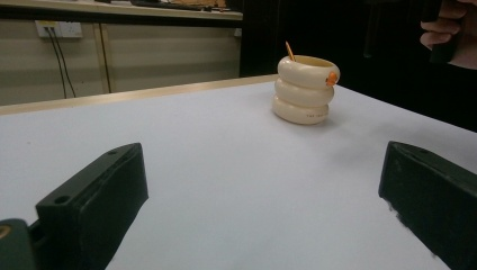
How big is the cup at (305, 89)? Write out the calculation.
Actual size ≈ 9.7 cm
Edges: (274, 84), (333, 95)
Size in the image = sqrt((333 - 274)^2 + (95 - 84)^2) = 60 px
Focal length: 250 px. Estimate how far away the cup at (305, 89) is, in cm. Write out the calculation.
Depth = focal length * actual size / size in the image = 250 * 9.7 / 60 = 40.4 cm
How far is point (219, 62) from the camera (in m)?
1.823
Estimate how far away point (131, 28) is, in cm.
135.3
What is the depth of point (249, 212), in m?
0.232
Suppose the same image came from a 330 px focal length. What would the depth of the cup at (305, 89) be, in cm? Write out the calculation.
Depth = focal length * actual size / size in the image = 330 * 9.7 / 60 = 53.3 cm
